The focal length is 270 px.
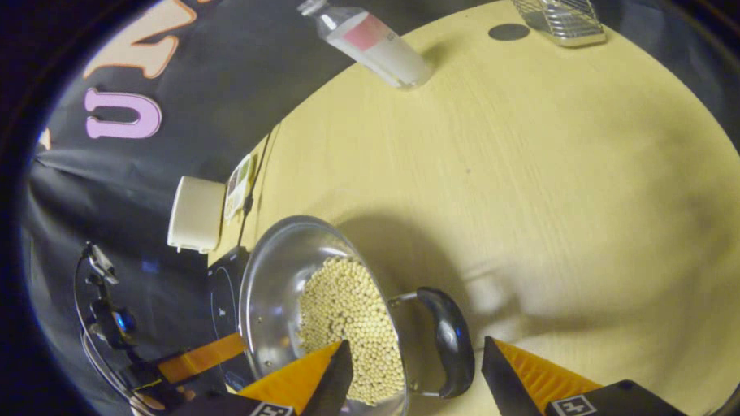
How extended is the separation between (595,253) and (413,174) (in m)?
0.186

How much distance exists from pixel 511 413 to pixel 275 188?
0.498 metres

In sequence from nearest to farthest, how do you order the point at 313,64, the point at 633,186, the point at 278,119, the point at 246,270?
1. the point at 633,186
2. the point at 246,270
3. the point at 313,64
4. the point at 278,119

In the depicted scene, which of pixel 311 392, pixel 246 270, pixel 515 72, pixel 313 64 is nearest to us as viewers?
pixel 311 392

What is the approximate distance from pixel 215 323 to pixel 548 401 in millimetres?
653

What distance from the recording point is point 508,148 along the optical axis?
0.200 m

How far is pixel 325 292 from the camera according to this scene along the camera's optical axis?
30.1 cm

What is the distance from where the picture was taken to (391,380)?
0.680ft

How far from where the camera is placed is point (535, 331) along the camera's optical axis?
14.3 centimetres

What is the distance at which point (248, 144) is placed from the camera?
2.124ft

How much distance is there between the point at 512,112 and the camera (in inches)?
8.08

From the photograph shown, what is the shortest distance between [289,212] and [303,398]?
365mm

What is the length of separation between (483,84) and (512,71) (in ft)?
0.122

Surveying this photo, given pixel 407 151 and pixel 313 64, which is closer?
pixel 407 151

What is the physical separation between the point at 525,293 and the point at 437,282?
3.05 inches

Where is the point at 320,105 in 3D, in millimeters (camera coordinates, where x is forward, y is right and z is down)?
(461, -99, -222)

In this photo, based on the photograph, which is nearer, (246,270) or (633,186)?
(633,186)

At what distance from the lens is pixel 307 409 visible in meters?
0.069

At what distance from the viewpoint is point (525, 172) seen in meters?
0.184

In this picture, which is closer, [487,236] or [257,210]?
[487,236]

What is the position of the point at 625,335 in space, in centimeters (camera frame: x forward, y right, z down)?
(9.3, 17.2, 9.3)

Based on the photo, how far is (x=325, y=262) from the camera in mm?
303

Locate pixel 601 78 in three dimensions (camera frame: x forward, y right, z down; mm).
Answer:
(145, 205, -155)
